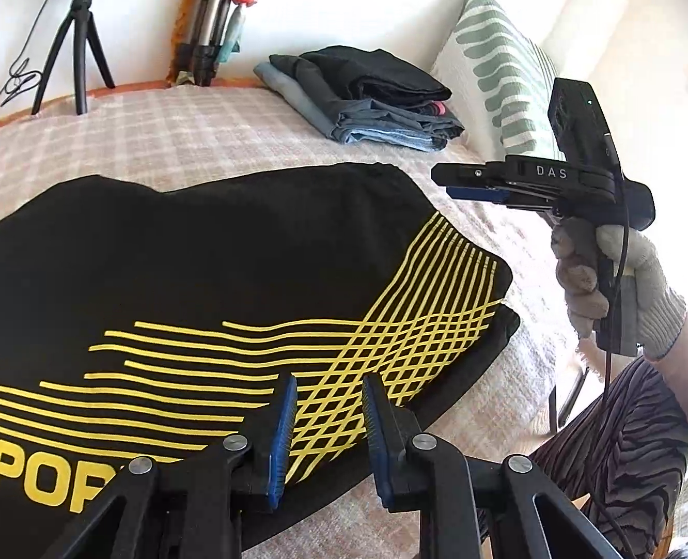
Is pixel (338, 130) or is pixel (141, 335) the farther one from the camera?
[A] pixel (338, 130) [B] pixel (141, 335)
[A]
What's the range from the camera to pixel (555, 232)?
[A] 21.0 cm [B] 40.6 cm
[A]
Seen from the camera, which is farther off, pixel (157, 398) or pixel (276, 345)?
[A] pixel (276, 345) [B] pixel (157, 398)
[A]
